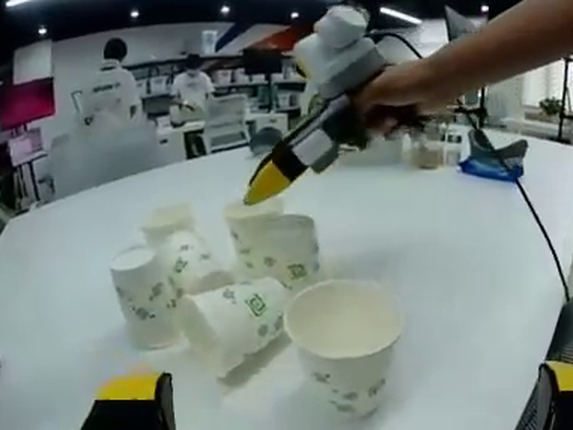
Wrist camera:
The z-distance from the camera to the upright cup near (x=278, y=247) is 29.2 centimetres.
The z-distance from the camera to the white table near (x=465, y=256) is 36.9 centimetres.
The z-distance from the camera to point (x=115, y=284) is 26.1 centimetres.
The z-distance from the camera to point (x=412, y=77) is 25.6 centimetres.
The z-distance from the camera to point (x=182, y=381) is 23.9 centimetres.
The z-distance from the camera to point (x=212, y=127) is 307.6 centimetres.
